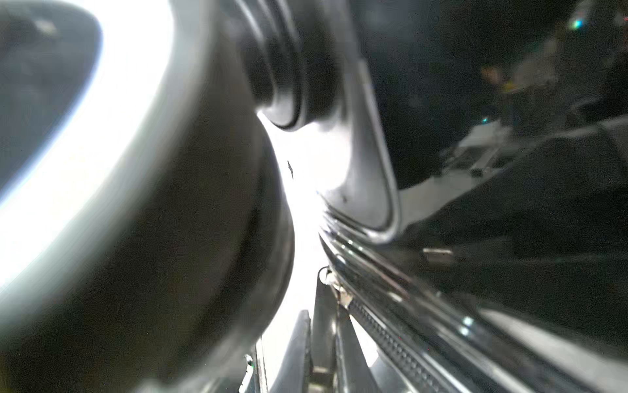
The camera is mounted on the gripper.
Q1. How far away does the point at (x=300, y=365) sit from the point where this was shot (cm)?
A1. About 6.5 cm.

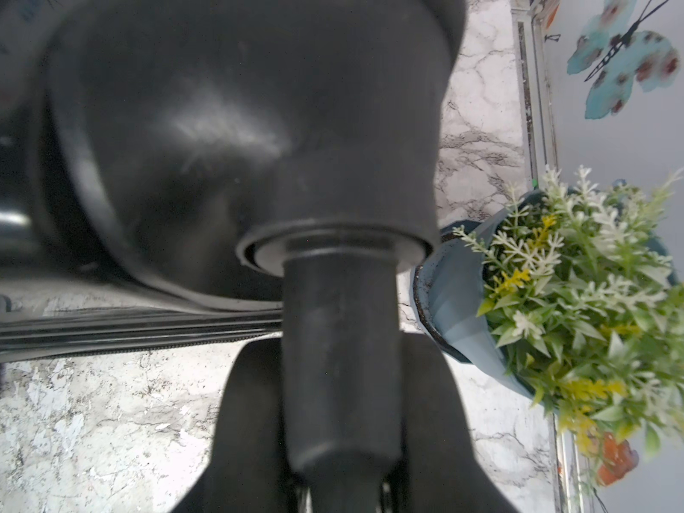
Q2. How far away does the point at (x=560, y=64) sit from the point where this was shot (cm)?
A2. About 38.3 cm.

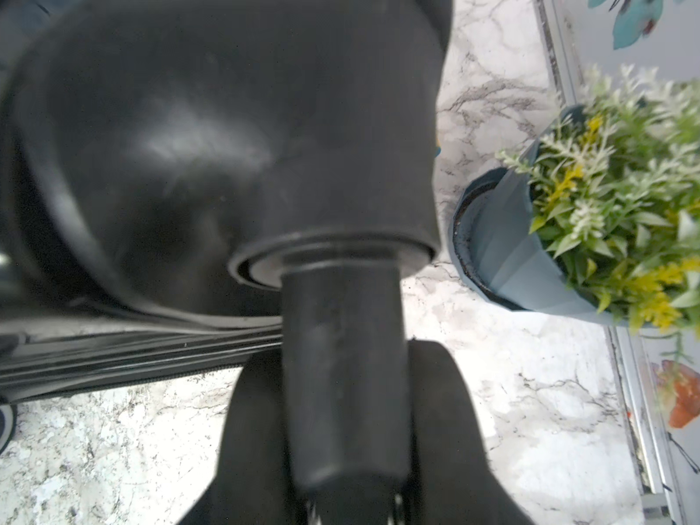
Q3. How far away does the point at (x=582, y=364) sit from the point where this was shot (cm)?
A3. About 28.8 cm.

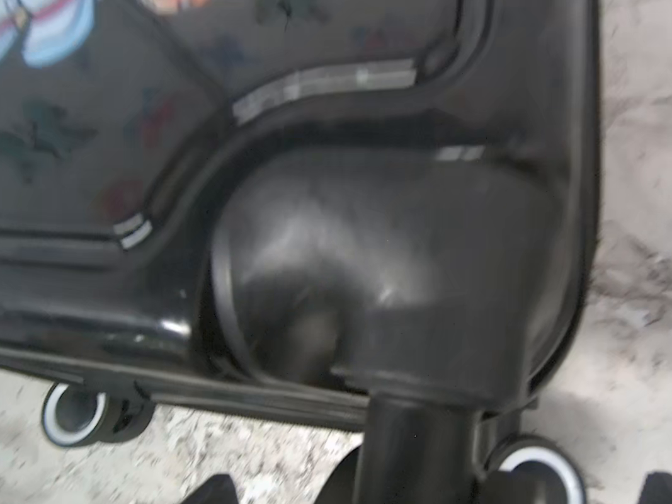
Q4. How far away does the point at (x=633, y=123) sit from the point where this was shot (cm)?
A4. About 28.3 cm.

